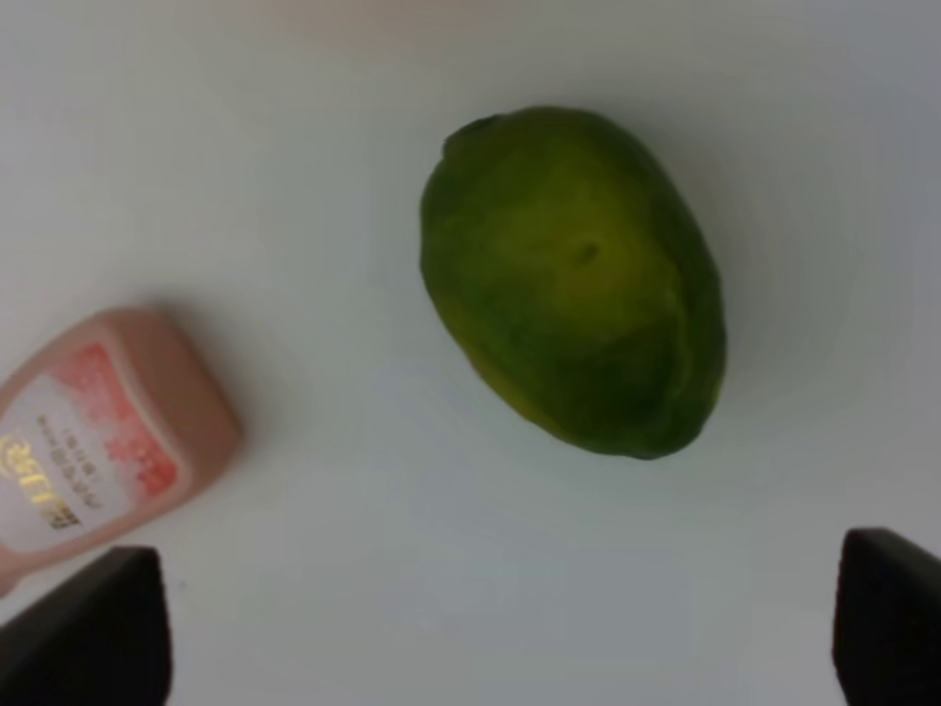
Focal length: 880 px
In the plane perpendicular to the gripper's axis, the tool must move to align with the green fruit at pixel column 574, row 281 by 18 millimetres right and 19 millimetres up.
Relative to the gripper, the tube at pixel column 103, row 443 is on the left.
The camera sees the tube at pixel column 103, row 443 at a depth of 232 millimetres.
